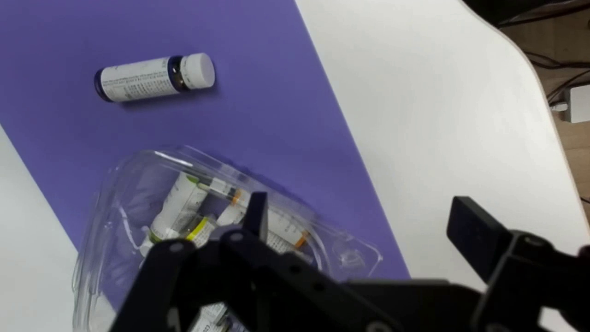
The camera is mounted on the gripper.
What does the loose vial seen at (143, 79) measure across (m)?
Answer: ~0.024 m
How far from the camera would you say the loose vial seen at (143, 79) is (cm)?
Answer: ~22.1 cm
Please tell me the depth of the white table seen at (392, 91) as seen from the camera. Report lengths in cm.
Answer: ~21.7 cm
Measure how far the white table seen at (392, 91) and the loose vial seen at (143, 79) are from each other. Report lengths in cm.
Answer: ~16.1 cm
